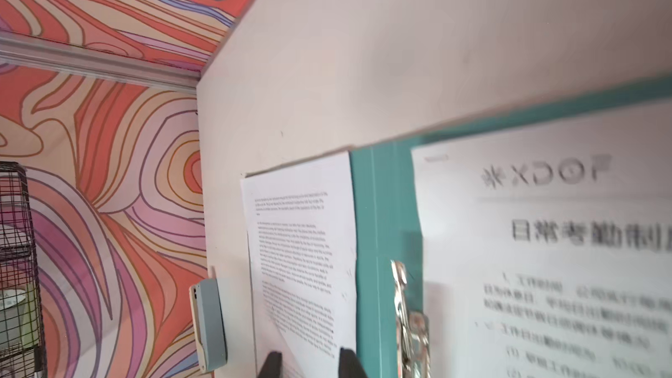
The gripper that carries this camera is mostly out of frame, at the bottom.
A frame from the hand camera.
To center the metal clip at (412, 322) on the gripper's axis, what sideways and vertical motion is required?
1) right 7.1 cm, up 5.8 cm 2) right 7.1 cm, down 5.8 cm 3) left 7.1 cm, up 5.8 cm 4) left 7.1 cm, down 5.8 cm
2) right 7.1 cm, down 5.8 cm
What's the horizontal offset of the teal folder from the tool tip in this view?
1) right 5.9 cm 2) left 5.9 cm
1) right 5.9 cm
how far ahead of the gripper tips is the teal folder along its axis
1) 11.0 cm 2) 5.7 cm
1) 11.0 cm
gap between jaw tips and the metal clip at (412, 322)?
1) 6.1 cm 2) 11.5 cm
2) 11.5 cm
